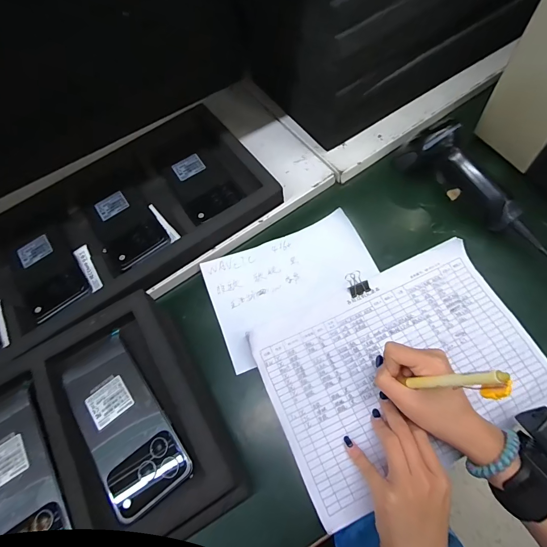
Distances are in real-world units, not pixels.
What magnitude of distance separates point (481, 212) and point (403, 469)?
330 millimetres

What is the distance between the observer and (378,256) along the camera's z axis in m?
0.422

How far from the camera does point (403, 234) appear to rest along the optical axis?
43.9cm

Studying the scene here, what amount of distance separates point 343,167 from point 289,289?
0.193 meters

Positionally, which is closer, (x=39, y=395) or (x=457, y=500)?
(x=39, y=395)

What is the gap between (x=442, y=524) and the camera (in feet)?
0.907

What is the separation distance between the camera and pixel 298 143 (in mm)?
495

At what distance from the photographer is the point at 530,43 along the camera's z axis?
0.342m

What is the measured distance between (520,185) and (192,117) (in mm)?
480

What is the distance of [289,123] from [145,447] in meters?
0.471

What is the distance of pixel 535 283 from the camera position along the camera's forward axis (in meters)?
0.405

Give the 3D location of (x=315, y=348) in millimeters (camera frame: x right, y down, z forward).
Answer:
(49, 87, 382)

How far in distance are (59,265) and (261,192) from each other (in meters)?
0.278

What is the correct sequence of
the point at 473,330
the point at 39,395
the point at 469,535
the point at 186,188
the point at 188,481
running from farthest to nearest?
the point at 469,535 → the point at 186,188 → the point at 473,330 → the point at 39,395 → the point at 188,481

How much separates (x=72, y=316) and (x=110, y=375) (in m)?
0.083

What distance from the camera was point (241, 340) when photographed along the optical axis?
15.45 inches

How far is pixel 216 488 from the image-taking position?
28.5 cm

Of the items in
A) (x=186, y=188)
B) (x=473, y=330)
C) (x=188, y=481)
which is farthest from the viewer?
(x=186, y=188)

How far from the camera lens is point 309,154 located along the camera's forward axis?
1.588 feet

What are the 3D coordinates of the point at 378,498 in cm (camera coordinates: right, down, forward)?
(9.2, 19.5, 28.7)

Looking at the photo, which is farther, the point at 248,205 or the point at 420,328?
the point at 248,205

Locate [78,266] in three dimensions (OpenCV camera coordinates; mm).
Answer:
(-251, -9, 424)
